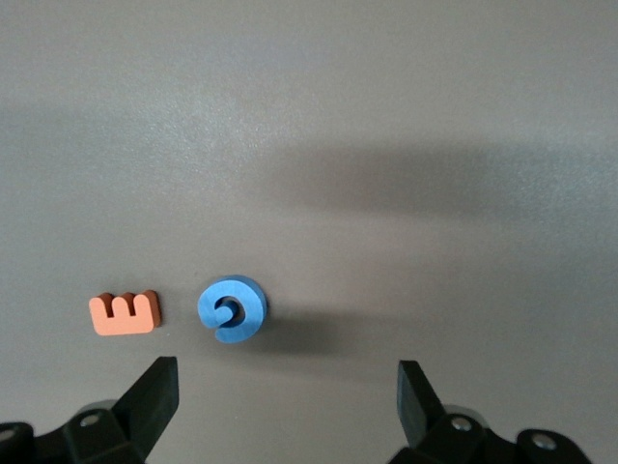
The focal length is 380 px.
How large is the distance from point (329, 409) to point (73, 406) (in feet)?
0.466

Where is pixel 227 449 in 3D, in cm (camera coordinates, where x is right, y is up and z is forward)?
(-4.7, -11.8, 20.6)

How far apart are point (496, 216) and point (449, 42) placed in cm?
7.9

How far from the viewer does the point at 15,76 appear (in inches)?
6.75

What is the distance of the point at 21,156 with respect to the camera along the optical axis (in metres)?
0.179

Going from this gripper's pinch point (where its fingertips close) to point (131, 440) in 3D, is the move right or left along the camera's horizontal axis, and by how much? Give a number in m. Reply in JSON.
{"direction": "left", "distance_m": 0.045}

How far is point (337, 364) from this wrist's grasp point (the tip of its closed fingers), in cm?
3.6

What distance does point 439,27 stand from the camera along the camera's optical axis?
0.518 ft

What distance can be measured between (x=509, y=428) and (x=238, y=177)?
189 mm

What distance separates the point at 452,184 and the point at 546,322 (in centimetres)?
8.3

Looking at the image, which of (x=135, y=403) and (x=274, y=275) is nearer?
(x=135, y=403)

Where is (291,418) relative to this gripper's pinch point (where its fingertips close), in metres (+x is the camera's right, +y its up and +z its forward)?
(-0.001, -0.035, 0.035)

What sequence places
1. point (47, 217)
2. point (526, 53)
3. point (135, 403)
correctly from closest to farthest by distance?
point (135, 403) < point (526, 53) < point (47, 217)

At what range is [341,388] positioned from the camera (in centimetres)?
19.4

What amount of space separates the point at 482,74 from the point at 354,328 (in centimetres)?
13.0

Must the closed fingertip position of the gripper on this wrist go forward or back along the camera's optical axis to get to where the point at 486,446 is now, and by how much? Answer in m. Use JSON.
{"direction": "back", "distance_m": 0.066}

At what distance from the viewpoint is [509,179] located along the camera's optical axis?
0.169 m

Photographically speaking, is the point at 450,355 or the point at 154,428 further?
the point at 450,355

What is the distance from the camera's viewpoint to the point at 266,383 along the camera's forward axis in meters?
0.196

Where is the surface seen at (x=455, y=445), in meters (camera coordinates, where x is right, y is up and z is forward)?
(0.037, -0.054, 0.096)

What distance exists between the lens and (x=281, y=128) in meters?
0.170

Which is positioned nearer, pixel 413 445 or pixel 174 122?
pixel 413 445

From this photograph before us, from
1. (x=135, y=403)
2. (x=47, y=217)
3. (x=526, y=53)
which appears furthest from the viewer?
(x=47, y=217)

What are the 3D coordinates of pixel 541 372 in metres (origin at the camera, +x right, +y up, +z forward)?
(0.115, -0.069, 0.186)

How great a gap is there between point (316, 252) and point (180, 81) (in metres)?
0.100

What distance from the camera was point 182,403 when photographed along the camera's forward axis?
7.95 inches

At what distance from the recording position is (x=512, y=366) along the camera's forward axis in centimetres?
18.7
